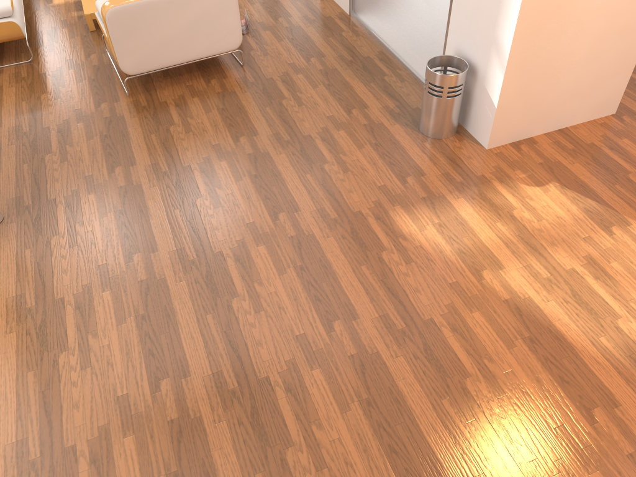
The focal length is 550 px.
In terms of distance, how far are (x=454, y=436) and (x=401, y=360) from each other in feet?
1.26

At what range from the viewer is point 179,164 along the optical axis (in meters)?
3.43

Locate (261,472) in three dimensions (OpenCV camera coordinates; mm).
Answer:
(-212, 886, 2082)

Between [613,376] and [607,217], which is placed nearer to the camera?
[613,376]

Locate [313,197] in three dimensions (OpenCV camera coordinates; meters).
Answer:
(-0.02, -0.23, 3.17)

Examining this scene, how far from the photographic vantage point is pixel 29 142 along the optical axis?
3635 millimetres

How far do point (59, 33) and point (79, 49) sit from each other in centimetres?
41

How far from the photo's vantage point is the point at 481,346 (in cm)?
244

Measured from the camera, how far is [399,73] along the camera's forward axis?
13.5ft

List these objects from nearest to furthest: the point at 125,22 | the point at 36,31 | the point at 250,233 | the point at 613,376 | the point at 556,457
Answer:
the point at 556,457, the point at 613,376, the point at 250,233, the point at 125,22, the point at 36,31

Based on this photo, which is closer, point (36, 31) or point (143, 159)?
point (143, 159)

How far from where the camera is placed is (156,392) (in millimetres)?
2329

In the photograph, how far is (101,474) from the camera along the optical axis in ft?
6.88

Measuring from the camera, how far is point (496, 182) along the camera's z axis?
3.22 m

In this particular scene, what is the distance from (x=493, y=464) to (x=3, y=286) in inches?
95.4

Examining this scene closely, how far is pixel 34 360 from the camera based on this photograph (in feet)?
8.07

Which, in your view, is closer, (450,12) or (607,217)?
(607,217)

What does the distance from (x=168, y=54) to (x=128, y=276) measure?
1857 mm

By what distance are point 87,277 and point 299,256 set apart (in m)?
1.08

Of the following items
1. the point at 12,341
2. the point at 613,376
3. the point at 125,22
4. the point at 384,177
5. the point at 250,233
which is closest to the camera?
the point at 613,376

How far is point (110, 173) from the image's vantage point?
3.38 m

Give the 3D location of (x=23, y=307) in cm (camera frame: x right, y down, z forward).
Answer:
(-143, 33, 267)

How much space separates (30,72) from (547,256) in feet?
13.0
